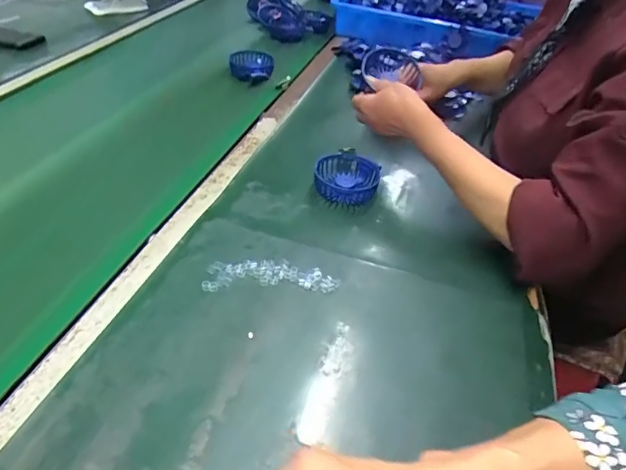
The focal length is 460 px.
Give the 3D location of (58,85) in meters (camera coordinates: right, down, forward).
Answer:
(-0.660, -0.387, 1.196)

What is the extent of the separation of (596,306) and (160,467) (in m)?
0.59

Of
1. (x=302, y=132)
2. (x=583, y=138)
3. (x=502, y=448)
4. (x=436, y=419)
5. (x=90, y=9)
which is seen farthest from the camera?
(x=90, y=9)

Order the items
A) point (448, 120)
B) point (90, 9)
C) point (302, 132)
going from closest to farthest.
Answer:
1. point (302, 132)
2. point (448, 120)
3. point (90, 9)

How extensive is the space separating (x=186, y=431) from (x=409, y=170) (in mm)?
503

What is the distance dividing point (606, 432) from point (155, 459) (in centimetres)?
30.6

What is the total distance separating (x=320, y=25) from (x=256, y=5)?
0.571ft

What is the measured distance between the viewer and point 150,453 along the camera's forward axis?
0.34 meters

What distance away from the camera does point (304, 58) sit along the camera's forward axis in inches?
39.52

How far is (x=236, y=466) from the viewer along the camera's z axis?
35.0 cm

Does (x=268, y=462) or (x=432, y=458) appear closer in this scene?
(x=432, y=458)

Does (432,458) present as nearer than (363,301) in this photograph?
Yes

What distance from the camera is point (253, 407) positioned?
1.258 ft

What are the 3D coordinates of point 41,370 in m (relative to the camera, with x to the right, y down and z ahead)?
(-0.230, 0.115, 0.392)

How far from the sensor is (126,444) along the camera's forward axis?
342 millimetres

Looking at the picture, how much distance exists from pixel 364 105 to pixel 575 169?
268mm

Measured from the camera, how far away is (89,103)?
123.8 centimetres

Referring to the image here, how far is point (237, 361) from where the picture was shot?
409mm

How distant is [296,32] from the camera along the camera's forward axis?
1.06 metres

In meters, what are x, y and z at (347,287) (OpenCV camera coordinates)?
(0.037, 0.056, 0.492)

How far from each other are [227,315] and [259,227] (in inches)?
5.45

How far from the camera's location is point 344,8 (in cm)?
106.7
